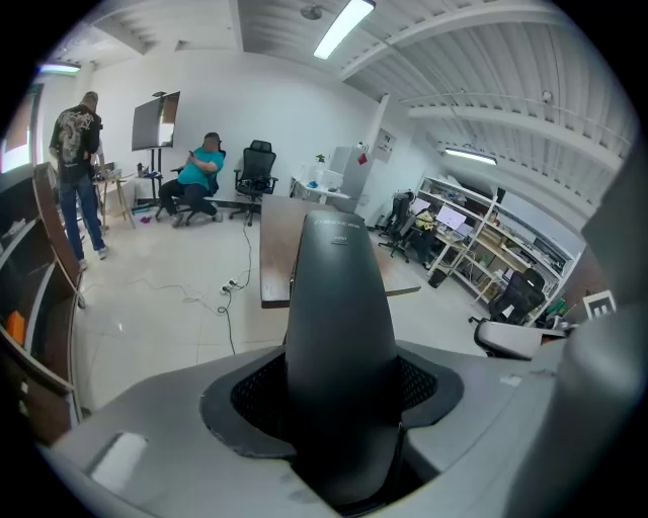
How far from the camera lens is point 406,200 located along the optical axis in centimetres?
217.4

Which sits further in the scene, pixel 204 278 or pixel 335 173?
pixel 335 173

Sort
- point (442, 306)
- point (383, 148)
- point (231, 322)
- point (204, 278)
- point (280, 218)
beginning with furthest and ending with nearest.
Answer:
point (383, 148) > point (442, 306) > point (204, 278) > point (231, 322) > point (280, 218)

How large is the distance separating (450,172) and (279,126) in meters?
4.504

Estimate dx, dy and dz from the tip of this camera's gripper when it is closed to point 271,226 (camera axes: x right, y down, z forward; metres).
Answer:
(-0.225, -0.187, 0.472)

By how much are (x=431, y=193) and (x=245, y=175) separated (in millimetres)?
4169

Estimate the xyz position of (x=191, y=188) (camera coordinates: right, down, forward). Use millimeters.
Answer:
(-1576, -833, 1351)

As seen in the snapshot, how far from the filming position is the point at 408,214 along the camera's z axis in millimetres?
2219

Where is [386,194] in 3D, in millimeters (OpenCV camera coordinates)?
(1305, -1407, 3041)

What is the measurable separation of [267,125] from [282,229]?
7.633ft

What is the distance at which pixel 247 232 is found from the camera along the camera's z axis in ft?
6.060

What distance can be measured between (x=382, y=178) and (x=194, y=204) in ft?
10.453

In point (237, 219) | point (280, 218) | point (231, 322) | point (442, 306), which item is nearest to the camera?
point (280, 218)

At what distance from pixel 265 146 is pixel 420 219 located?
8.731 feet

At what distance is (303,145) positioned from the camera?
83.40 inches

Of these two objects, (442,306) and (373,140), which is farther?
(373,140)

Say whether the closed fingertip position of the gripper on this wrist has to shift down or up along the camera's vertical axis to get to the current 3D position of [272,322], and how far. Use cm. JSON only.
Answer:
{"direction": "down", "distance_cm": 38.0}

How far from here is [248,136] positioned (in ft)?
5.764

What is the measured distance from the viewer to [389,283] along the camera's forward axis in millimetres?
491

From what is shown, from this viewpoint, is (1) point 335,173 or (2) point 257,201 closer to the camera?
(1) point 335,173

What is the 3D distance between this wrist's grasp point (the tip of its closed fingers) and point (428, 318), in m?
1.858

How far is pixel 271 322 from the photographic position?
3.186 feet

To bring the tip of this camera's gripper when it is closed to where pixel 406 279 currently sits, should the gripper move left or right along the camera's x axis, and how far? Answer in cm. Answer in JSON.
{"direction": "right", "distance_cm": 30.8}

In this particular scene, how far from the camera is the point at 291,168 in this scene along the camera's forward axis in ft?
7.477

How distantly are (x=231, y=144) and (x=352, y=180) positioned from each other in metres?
1.970

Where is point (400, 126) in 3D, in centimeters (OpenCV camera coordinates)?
(142.3, -254.5, 219.8)

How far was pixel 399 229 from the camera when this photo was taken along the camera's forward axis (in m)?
2.299
